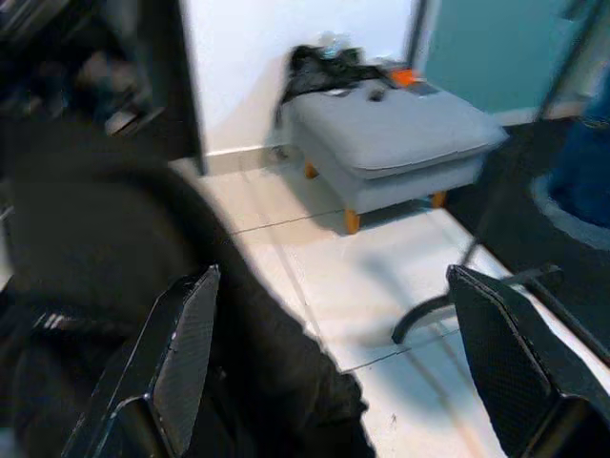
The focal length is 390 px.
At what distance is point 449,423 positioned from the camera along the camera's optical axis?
82.4 centimetres

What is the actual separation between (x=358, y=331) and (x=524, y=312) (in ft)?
2.992

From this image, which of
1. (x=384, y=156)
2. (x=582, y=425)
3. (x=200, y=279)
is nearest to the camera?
(x=582, y=425)

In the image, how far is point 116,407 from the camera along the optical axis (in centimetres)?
6.5

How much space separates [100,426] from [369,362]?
912 mm

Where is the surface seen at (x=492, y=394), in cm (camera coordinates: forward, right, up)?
(8.3, 4.1, -3.7)

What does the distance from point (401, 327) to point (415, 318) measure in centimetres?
4.3

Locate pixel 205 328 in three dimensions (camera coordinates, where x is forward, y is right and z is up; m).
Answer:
(0.097, -0.025, -0.027)

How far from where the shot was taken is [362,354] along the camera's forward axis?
3.010 ft

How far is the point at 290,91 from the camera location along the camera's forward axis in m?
1.158

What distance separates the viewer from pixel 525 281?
0.921m

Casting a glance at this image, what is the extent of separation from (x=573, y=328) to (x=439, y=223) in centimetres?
44.7

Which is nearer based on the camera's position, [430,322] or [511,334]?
[511,334]

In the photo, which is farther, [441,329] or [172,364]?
[441,329]

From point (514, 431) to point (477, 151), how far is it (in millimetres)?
1071

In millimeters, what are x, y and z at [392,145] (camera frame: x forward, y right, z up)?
(955, 220, 194)

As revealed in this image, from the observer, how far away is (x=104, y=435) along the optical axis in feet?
0.198

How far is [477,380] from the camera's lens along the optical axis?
91 millimetres

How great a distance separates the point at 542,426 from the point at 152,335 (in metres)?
0.075

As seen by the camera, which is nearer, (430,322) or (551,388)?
(551,388)

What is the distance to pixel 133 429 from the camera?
65 mm

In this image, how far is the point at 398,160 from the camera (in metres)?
0.944

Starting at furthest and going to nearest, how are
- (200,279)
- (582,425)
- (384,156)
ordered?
(384,156), (200,279), (582,425)
